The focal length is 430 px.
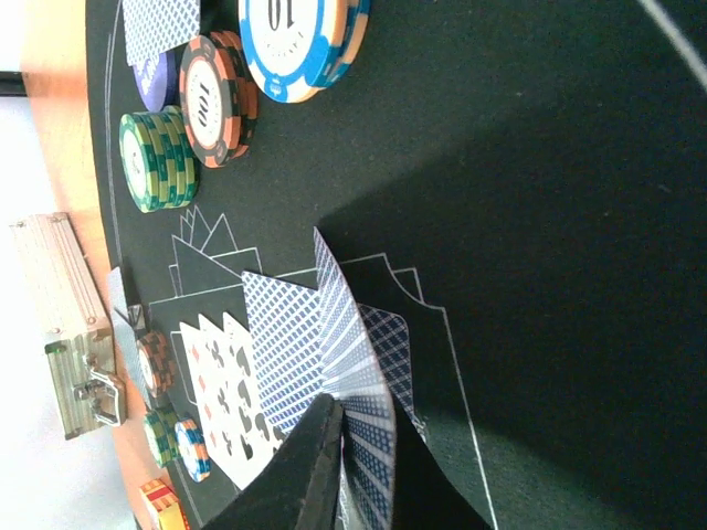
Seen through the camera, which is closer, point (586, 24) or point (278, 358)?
point (586, 24)

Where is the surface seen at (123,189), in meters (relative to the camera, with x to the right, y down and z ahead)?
(-0.153, -0.050, 0.284)

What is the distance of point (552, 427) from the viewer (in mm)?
77

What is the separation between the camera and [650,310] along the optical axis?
2.40 inches

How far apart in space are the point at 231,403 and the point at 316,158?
0.463ft

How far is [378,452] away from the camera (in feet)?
0.238

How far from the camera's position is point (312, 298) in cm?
12.9

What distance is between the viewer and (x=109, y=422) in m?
0.524

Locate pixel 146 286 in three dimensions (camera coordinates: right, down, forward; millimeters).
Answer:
(-141, 15, 292)

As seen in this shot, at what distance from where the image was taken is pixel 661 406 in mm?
63

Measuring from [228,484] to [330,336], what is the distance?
0.180 m

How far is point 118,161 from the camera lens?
0.918 ft

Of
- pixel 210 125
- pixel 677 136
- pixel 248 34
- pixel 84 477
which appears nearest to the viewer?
pixel 677 136

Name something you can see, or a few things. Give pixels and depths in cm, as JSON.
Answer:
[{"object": "mat", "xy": [531, 222], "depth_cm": 7.2}, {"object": "brown chip", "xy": [215, 101], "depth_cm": 13.0}, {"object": "blue-white chip", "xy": [298, 40], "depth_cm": 9.3}]

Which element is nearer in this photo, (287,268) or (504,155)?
(504,155)

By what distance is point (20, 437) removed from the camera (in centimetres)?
66.1

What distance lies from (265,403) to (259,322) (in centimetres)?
3.5

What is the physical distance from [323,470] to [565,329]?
46 mm
